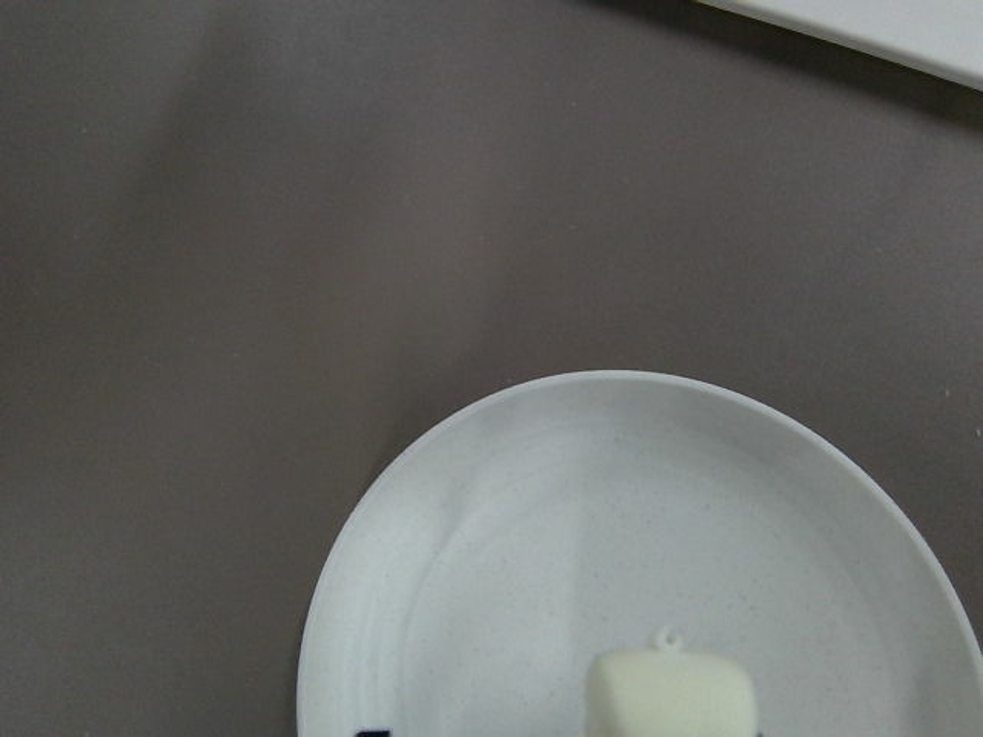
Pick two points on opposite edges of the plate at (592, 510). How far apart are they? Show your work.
True size ≈ 17.8 cm
Edges: (330, 554), (931, 554)
Size in the image = 931 − 330 = 601 px
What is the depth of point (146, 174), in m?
0.327
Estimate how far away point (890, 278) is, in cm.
23.3
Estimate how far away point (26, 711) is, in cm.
28.6
